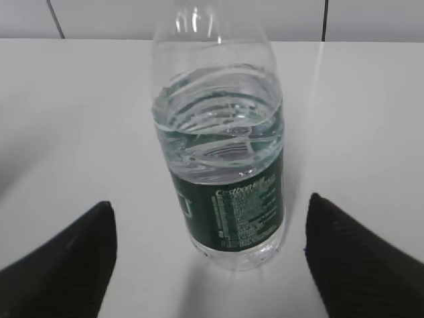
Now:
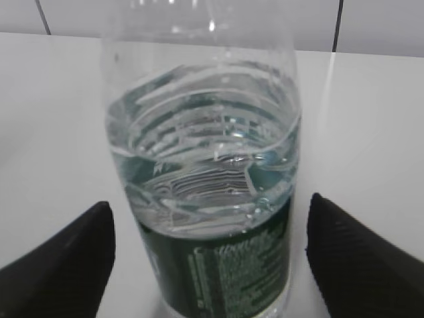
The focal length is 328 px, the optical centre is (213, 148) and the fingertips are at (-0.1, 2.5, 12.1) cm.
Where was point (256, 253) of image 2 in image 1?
[257, 194]
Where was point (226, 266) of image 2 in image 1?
[237, 203]
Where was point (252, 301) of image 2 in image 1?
[257, 231]
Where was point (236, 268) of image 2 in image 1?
[244, 204]
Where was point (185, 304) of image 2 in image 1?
[209, 236]
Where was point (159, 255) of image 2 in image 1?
[191, 200]
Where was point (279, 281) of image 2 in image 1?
[276, 218]
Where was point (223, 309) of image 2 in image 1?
[237, 236]
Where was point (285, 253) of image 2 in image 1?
[279, 197]
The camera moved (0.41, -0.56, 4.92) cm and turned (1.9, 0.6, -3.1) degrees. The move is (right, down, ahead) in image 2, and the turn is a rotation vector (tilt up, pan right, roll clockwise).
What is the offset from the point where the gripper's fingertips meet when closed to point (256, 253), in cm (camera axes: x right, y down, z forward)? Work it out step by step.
Match in image 1: (257, 194)
Lens distortion: small
Without the rotation = (257, 194) rotated by (-1.9, -0.6, 3.1) degrees = (251, 207)
Parallax in y = 207 - 253 = -46 px
Pixels from centre = 207 - 148 = 59 px
Depth = (focal length * move down - pixels from centre * move ahead) / parallax = (328 * (-0.56) - 59 * 4.92) / (-46) = (-183.68 - 290.28) / (-46) = -473.96 / (-46) = 10.3 cm
Right of the camera = (x - centre x) * depth / focal length = (256 - 213) * 10.3 / 328 = 1.4 cm
Down from the camera = (y - centre y) * depth / focal length = (253 - 148) * 10.3 / 328 = 3.3 cm
From the fingertips = (right, down, depth) - fingertips = (1.4, 3.3, 10.3) - (-0.1, 2.5, 12.1) = (1.5, 0.8, -1.8) cm
Would closing now pinch that exact spot? yes
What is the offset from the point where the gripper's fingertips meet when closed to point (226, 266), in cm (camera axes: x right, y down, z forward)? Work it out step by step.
Match in image 1: (237, 203)
Lens distortion: small
Without the rotation = (237, 203) rotated by (-1.9, -0.6, 3.1) degrees = (230, 215)
Parallax in y = 215 - 266 = -51 px
Pixels from centre = 215 - 148 = 67 px
Depth = (focal length * move down - pixels from centre * move ahead) / parallax = (328 * (-0.56) - 67 * 4.92) / (-51) = (-183.68 - 329.64) / (-51) = -513.32 / (-51) = 10.1 cm
Right of the camera = (x - centre x) * depth / focal length = (226 - 213) * 10.1 / 328 = 0.4 cm
Down from the camera = (y - centre y) * depth / focal length = (266 - 148) * 10.1 / 328 = 3.6 cm
From the fingertips = (right, down, depth) - fingertips = (0.4, 3.6, 10.1) - (-0.1, 2.5, 12.1) = (0.5, 1.1, -2.0) cm
Would closing now pinch that exact spot? yes
